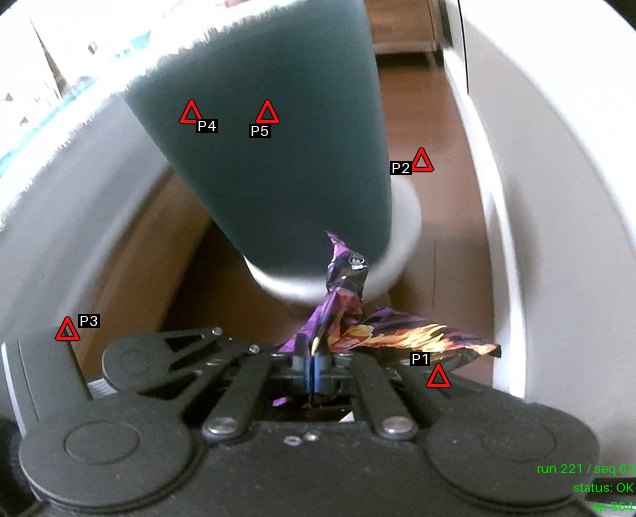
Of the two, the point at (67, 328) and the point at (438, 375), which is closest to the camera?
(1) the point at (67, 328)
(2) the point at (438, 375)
2
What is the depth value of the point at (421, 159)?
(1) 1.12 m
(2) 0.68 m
2
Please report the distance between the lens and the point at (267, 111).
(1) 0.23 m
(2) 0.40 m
1
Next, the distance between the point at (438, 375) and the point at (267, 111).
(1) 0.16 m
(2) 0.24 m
2
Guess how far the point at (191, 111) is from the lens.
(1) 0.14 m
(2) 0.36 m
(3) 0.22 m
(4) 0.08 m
3
